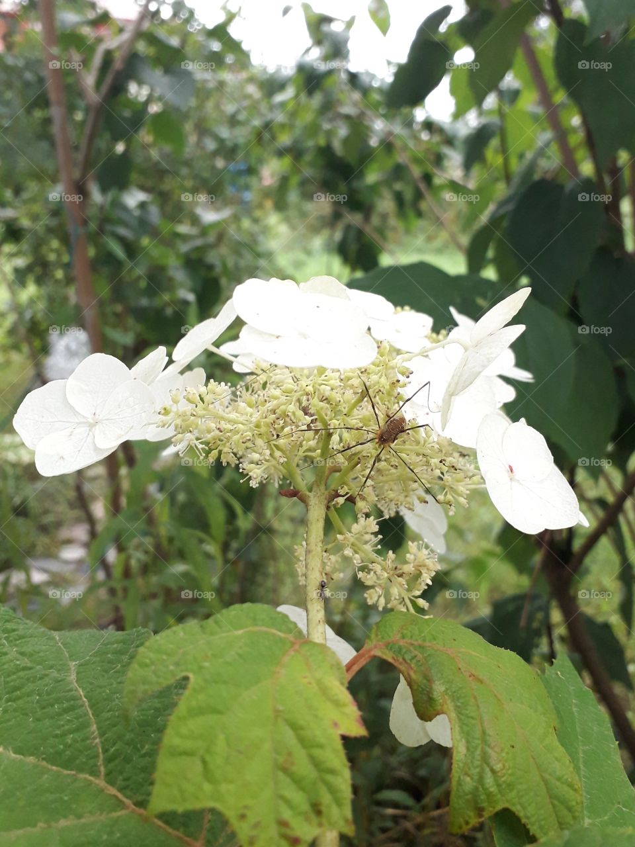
1. Which one is deeper in the image, the surface at (294, 655) or the harvestman spider?
harvestman spider
2. How far does the hydrangea flower cluster lie from the point of view of this shot? Use meters. Just the number.
0.244
3. distance from camera to the oakleaf hydrangea leaf @ (484, 722)? Use meters. Just the number.
0.225
4. depth check: the surface at (344, 403) vs the surface at (245, 642), which is farther
surface at (344, 403)
5. What is the depth value of the flower stem @ (316, 560)? Use meters. Just the number.
0.240
6. Please report the distance between the lens and the white petal @ (519, 491). Use meters. Just the number.
0.251
7. please estimate depth for the surface at (287, 351)
Use meters. Just the number.
0.234
8. If I drew a straight line from the flower stem @ (316, 560) to the harvestman spider @ (378, 435), how long would it be? Use meters. Just the number.
0.033
